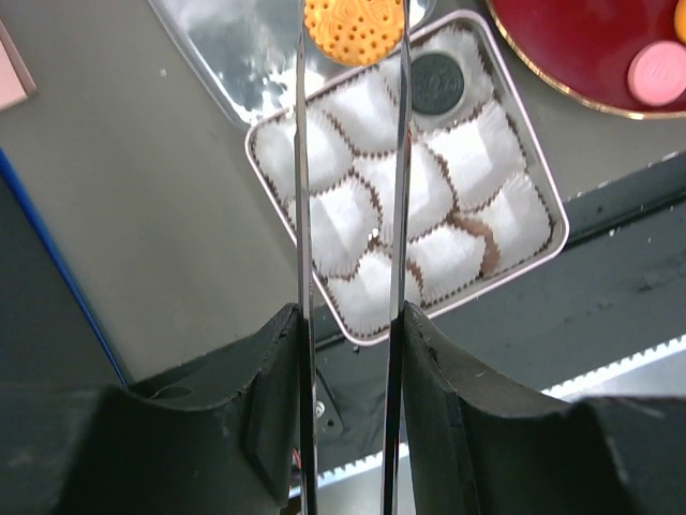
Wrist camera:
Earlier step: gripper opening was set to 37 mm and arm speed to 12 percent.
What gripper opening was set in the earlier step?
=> 37 mm
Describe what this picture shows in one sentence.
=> A gripper with two thin metal fingers is above a tray of mostly empty white paper cups, with a dark round item in one cup, an orange biscuit-like item near the fingertips and part of a plate to the right.
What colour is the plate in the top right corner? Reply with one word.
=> Red
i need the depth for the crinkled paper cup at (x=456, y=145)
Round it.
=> 31 cm
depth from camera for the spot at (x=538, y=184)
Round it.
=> 32 cm
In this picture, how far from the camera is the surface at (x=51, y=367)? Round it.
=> 36 cm
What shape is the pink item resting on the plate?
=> The pink item is round.
